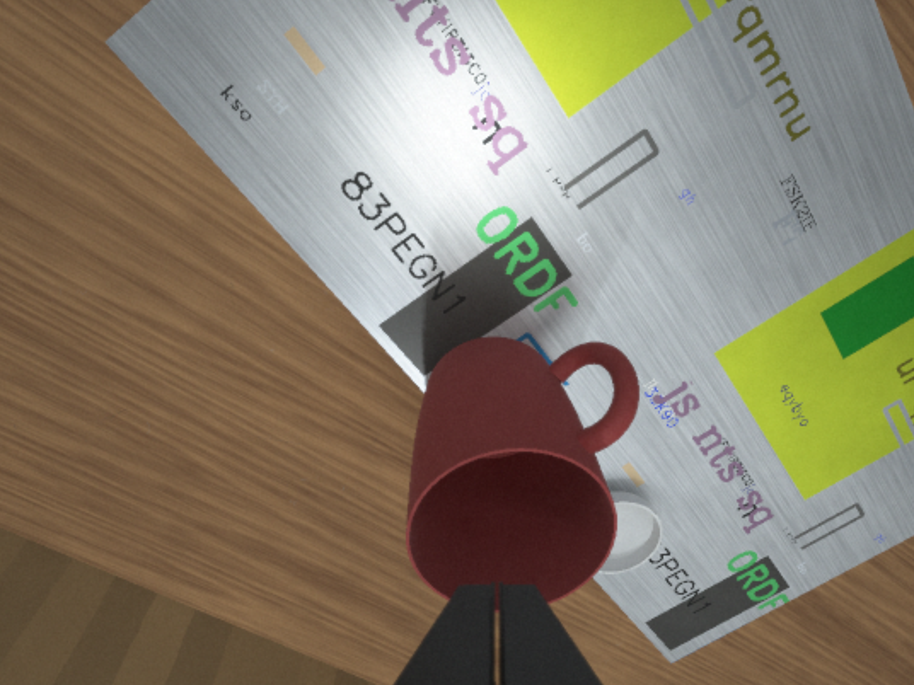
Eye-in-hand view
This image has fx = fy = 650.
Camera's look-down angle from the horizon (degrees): 64 degrees
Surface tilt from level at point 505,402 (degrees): 89 degrees
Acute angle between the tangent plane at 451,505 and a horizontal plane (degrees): 87 degrees
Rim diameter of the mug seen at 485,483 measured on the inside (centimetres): 7.5 centimeters
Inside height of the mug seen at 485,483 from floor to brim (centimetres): 9.3 centimeters
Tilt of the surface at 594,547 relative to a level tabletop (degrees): 90 degrees
